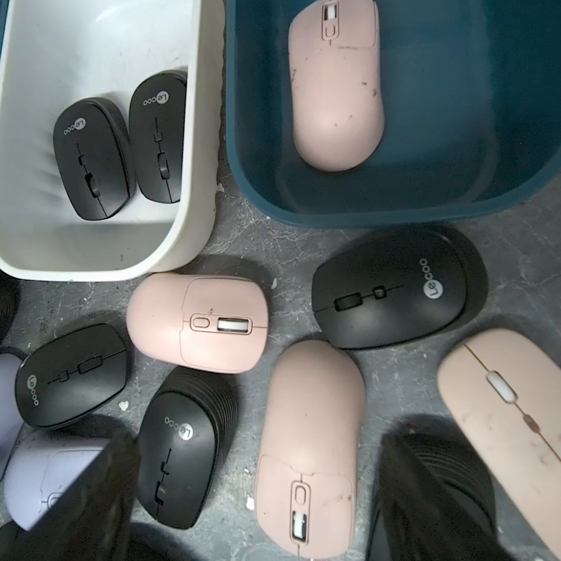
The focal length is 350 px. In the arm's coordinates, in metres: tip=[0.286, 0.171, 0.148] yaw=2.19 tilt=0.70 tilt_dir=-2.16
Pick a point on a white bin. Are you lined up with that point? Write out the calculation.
White bin: at (115, 13)
Where the gripper would land, going straight down: (319, 382)
Gap right in the image ~ -0.173 m
Gap up in the image ~ 0.279 m
Image right, in the arm's axes = (cos(yaw), sin(yaw)) = (cos(2.19), sin(2.19)) = (-0.580, 0.814)
Image up, in the arm's axes = (-sin(yaw), cos(yaw)) = (-0.814, -0.580)
Move = gap right * image right + gap up * image up = -0.173 * (-0.580, 0.814) + 0.279 * (-0.814, -0.580) = (-0.127, -0.303) m
Target = tip + move = (0.286, 0.171) + (-0.127, -0.303) = (0.159, -0.132) m
Distance to move = sqrt((-0.127)**2 + (-0.303)**2) = 0.329 m
Lined up (within 0.02 m)? 0.329 >= 0.02, so no
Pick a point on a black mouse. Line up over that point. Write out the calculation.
Black mouse: at (191, 413)
Where the gripper would land, going straight down: (319, 382)
Gap right in the image ~ -0.078 m
Gap up in the image ~ -0.020 m
Image right, in the arm's axes = (cos(yaw), sin(yaw)) = (cos(2.19), sin(2.19)) = (-0.580, 0.814)
Image up, in the arm's axes = (-sin(yaw), cos(yaw)) = (-0.814, -0.580)
Move = gap right * image right + gap up * image up = -0.078 * (-0.580, 0.814) + (-0.020) * (-0.814, -0.580) = (0.062, -0.052) m
Target = tip + move = (0.286, 0.171) + (0.062, -0.052) = (0.348, 0.119) m
Distance to move = sqrt(0.062**2 + (-0.052)**2) = 0.081 m
Lined up before the move (within 0.02 m)? 0.081 >= 0.02, so no
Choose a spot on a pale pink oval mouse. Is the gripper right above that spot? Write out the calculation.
Pale pink oval mouse: at (333, 41)
Where the gripper would land, going straight down: (319, 382)
Gap right in the image ~ 0.015 m
Gap up in the image ~ 0.190 m
Image right, in the arm's axes = (cos(yaw), sin(yaw)) = (cos(2.19), sin(2.19)) = (-0.580, 0.814)
Image up, in the arm's axes = (-sin(yaw), cos(yaw)) = (-0.814, -0.580)
Move = gap right * image right + gap up * image up = 0.015 * (-0.580, 0.814) + 0.190 * (-0.814, -0.580) = (-0.163, -0.098) m
Target = tip + move = (0.286, 0.171) + (-0.163, -0.098) = (0.123, 0.073) m
Distance to move = sqrt((-0.163)**2 + (-0.098)**2) = 0.190 m
Lined up (within 0.02 m)? 0.190 >= 0.02, so no
